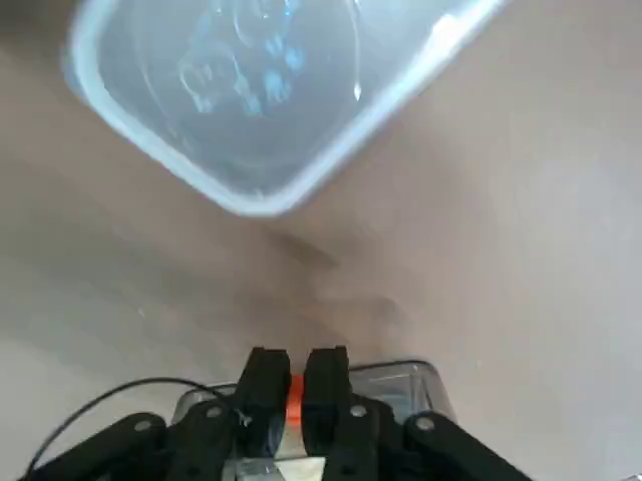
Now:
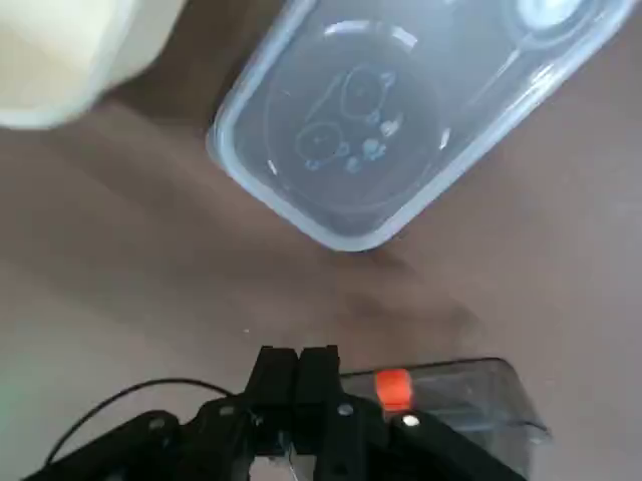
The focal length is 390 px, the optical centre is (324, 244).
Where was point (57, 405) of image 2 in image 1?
out of view
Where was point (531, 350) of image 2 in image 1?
[465, 328]
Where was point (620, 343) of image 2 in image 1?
[553, 317]
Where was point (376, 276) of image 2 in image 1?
[292, 245]
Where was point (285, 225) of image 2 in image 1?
[177, 183]
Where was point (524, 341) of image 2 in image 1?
[457, 318]
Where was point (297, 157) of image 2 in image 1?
[184, 94]
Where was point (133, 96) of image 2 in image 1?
out of view
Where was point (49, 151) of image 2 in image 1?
out of view
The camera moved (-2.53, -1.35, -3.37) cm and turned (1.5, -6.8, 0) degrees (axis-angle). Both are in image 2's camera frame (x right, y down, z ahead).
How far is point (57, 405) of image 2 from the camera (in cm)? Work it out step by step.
In image 1: out of view, so can't triangulate
Estimated depth ~ 33.6 cm
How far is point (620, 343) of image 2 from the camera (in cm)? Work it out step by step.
In image 1: (553, 317)
Lens distortion: small
Corrected for the turn = (553, 317) rotated by (-1.5, 6.8, 0) degrees = (622, 334)
Shift in y = 334 - 343 = -9 px, too small to triangulate
Estimated depth ~ 26.3 cm
